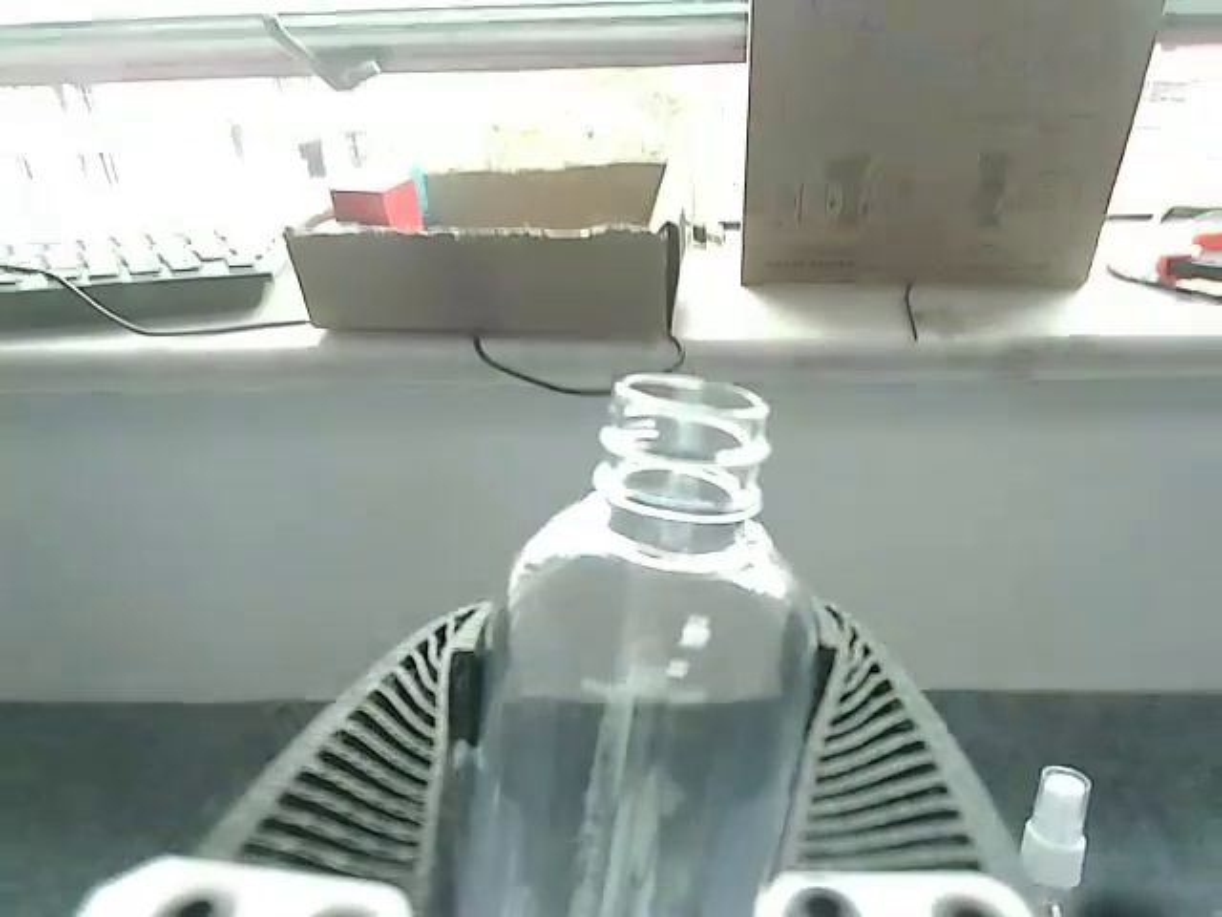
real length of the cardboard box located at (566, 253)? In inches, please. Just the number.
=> 7.2
